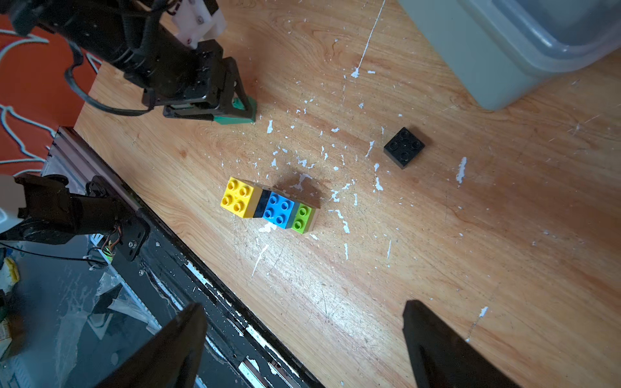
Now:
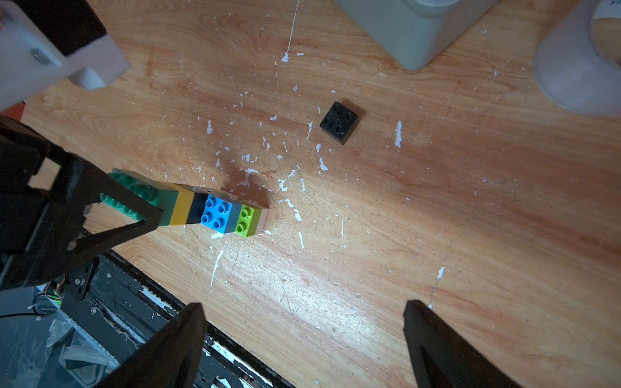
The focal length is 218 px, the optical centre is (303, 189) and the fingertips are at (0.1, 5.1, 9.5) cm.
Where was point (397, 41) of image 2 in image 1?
[482, 83]
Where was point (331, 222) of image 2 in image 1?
[378, 240]
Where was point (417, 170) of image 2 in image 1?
[475, 208]
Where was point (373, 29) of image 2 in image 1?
[455, 63]
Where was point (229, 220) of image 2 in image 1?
[290, 217]
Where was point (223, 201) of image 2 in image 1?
[286, 199]
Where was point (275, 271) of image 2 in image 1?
[316, 274]
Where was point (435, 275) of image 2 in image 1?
[477, 312]
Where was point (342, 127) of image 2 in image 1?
[407, 154]
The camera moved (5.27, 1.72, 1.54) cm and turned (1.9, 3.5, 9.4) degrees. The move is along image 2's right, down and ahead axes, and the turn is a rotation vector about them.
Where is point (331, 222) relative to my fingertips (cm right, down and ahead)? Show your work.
Match in image 1: (378, 240)
Lens distortion: small
Without the rotation = (378, 240) rotated by (-1.9, -3.5, -9.4) degrees = (372, 235)
Parallax in x = 372 - 331 = 41 px
Pixels from centre = 372 - 303 = 69 px
Depth = (focal length * move right - pixels from centre * move ahead) / parallax = (218 * 5.27 - 69 * 1.54) / 41 = (1148.86 - 106.26) / 41 = 1042.6 / 41 = 25.4 cm
Right of the camera: about 3.2 cm
Down from the camera: about 3.6 cm
Offset = (right, down, depth) - fingertips = (3.2, 3.6, 25.4) - (0.1, 5.1, 9.5) = (3.1, -1.5, 15.9) cm
Between the fingers? no
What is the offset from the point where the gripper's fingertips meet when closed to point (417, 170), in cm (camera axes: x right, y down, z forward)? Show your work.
Match in image 1: (475, 208)
Lens distortion: small
Without the rotation = (475, 208) rotated by (-1.9, -3.5, -9.4) degrees = (456, 188)
Parallax in x = 456 - 417 = 39 px
Pixels from centre = 456 - 303 = 153 px
Depth = (focal length * move right - pixels from centre * move ahead) / parallax = (218 * 5.27 - 153 * 1.54) / 39 = (1148.86 - 235.62) / 39 = 913.24 / 39 = 23.4 cm
Right of the camera = (x - centre x) * depth / focal length = (417 - 303) * 23.4 / 218 = 12.2 cm
Down from the camera = (y - centre y) * depth / focal length = (170 - 189) * 23.4 / 218 = -2.0 cm
Offset = (right, down, depth) - fingertips = (12.2, -2.0, 23.4) - (0.1, 5.1, 9.5) = (12.1, -7.1, 13.9) cm
Between the fingers? no
